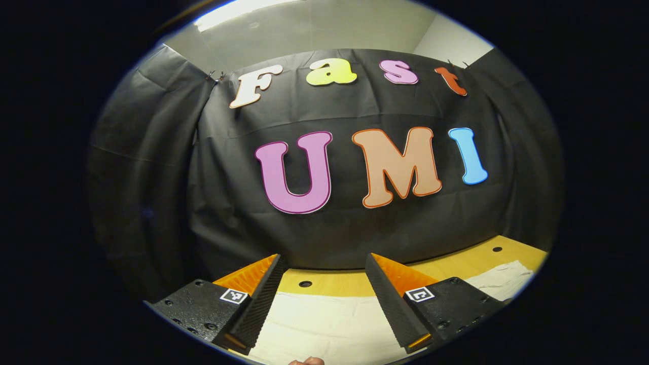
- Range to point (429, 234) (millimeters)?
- Approx. 509 millimeters
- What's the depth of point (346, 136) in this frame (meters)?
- Approx. 0.548 meters
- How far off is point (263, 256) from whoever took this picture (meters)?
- Approx. 0.623 meters
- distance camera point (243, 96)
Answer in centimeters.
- Approx. 61.1 centimeters
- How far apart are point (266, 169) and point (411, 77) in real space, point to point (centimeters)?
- Approx. 81.4 centimeters
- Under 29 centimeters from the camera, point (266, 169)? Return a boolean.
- False
